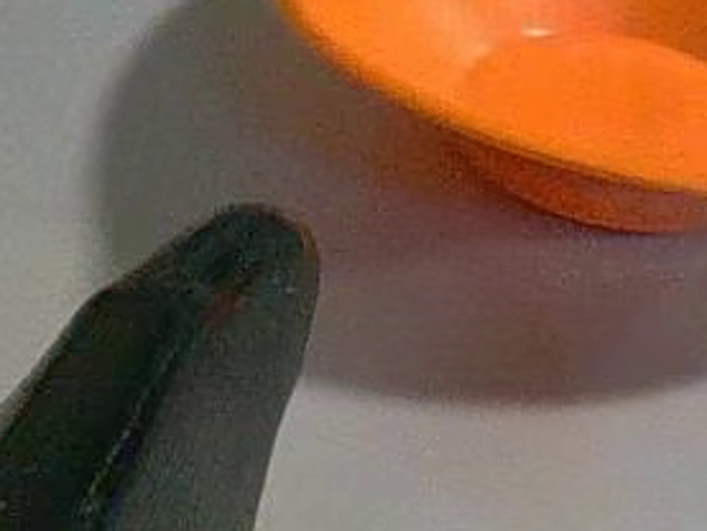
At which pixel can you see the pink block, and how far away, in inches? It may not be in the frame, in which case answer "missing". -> missing
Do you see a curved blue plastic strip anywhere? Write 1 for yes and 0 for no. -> 0
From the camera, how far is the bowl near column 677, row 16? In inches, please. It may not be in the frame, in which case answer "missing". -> 11.6
